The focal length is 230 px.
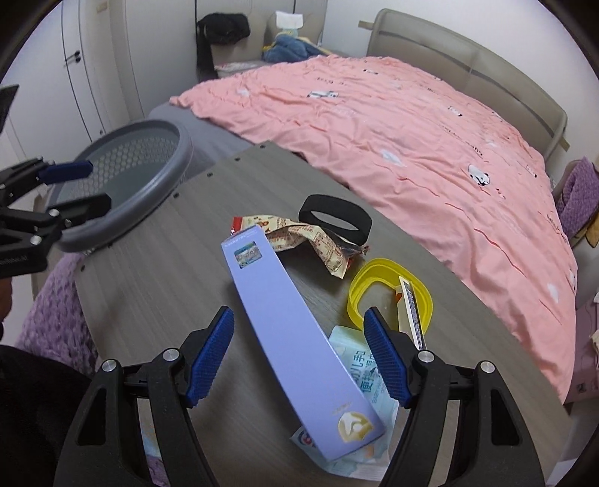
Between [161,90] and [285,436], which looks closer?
[285,436]

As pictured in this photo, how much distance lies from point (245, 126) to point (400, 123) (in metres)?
0.46

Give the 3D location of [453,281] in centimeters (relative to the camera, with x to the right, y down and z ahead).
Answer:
(16.2, 3.3, 20.2)

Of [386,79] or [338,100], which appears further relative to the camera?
[386,79]

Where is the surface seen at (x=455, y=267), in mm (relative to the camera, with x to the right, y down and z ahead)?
(274, 29, 336)

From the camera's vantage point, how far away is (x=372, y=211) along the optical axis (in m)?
0.24

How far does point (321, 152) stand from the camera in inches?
17.78

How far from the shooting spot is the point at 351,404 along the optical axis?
8.3 centimetres

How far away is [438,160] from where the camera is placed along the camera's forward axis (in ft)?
1.64

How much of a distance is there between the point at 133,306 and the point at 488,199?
0.73m

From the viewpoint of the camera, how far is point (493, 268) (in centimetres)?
32.6

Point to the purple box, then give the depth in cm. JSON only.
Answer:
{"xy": [295, 337], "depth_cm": 10.9}

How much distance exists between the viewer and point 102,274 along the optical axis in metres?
0.17

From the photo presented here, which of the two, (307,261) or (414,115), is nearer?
(307,261)

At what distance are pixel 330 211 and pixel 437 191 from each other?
375mm

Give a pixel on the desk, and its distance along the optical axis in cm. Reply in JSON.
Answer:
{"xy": [179, 262], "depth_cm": 18.8}

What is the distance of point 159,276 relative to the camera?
17.9cm

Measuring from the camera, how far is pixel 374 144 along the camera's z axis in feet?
1.61

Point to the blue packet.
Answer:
(356, 378)

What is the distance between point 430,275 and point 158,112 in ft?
3.28
